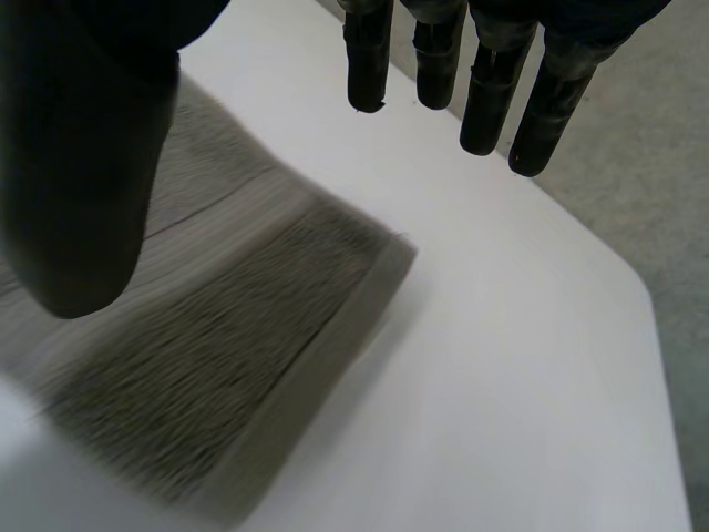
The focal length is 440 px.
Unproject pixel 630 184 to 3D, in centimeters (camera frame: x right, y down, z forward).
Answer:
(34.1, -9.5, 52.6)

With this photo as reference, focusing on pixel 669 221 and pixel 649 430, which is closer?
pixel 649 430

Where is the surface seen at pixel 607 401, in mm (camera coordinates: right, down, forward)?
(200, 108, 336)

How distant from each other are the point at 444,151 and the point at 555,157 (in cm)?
16.4

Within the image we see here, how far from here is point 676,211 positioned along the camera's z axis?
1.698 feet

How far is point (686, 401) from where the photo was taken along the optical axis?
621mm

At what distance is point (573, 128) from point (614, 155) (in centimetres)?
5.9

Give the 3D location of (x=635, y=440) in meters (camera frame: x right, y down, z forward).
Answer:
(0.217, 0.136, 0.329)

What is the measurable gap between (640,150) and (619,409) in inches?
12.72

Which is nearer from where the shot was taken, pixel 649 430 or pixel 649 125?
pixel 649 430

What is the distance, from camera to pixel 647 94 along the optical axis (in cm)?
47.8

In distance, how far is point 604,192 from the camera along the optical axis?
0.54m

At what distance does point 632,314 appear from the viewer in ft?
1.53

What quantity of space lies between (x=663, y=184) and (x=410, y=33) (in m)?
0.36

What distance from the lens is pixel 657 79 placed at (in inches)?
18.42

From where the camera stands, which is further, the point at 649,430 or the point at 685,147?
the point at 685,147

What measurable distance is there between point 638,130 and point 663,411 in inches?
12.24

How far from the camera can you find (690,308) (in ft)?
1.84

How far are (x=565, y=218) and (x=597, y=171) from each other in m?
0.07

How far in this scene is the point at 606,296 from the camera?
1.504 ft

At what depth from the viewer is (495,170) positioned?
52.8 centimetres
